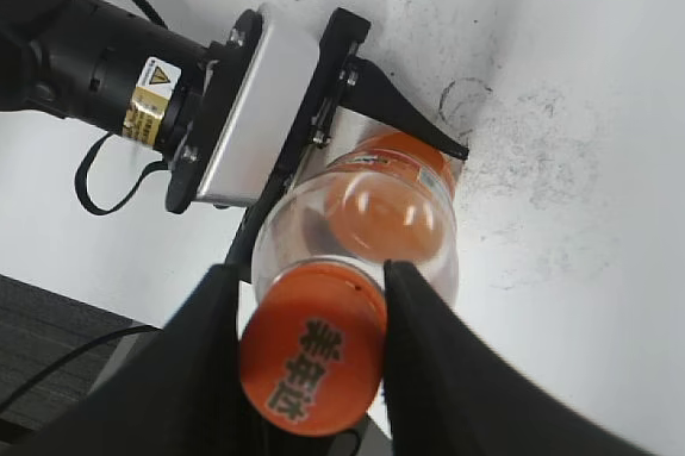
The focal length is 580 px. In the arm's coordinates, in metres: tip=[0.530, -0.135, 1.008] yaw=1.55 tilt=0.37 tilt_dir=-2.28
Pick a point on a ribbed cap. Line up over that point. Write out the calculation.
Ribbed cap: at (313, 368)
Going straight down, the gripper lands at: (313, 310)
Offset right in the picture ≈ 0.004 m
Offset up in the picture ≈ -0.004 m
Picture right, in the arm's axes = (cos(yaw), sin(yaw)) = (cos(1.55), sin(1.55)) = (0.021, 1.000)
Picture up, in the arm's axes = (-sin(yaw), cos(yaw)) = (-1.000, 0.021)
Move = offset right × picture right + offset up × picture up = 0.004 × (0.021, 1.000) + (-0.004) × (-1.000, 0.021) = (0.004, 0.004) m
Target = tip + move = (0.530, -0.135) + (0.004, 0.004) = (0.534, -0.131) m
Length of the move = √(0.004² + 0.004²) = 0.006 m
Lined up before the move (within 0.02 m)? 0.006 < 0.02, so yes
